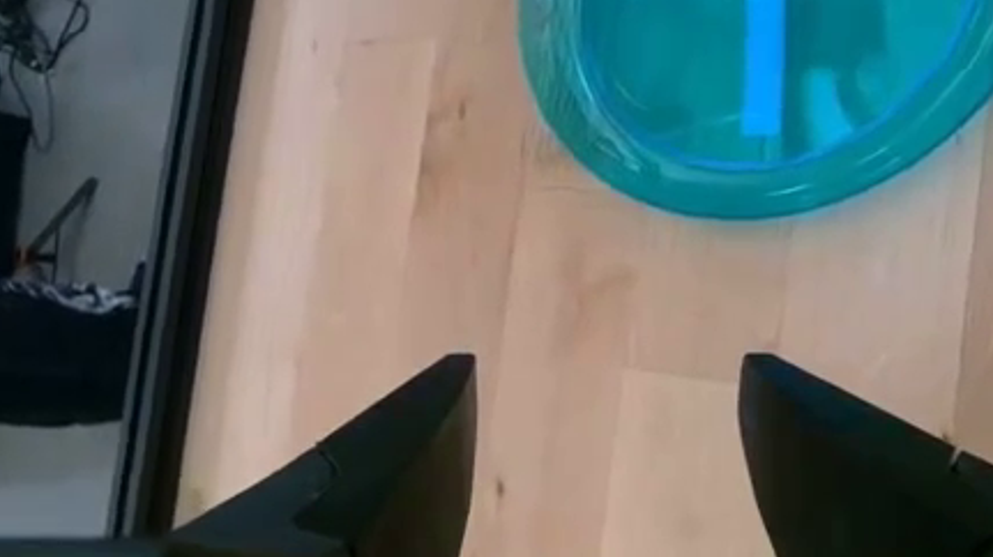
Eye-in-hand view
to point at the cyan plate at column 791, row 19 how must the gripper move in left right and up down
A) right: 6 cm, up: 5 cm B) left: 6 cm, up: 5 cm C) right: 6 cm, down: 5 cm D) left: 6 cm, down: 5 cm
A
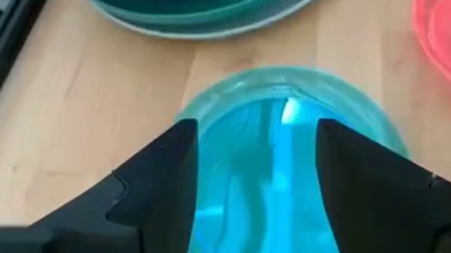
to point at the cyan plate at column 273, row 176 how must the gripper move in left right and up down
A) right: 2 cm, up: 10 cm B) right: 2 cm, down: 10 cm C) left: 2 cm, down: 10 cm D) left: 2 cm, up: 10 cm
B
